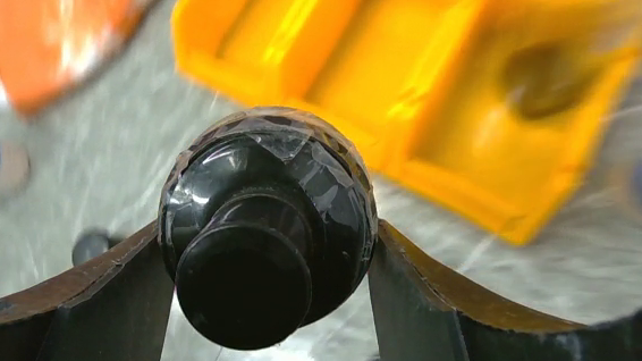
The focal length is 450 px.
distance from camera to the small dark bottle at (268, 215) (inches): 3.8
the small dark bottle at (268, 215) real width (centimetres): 6.0
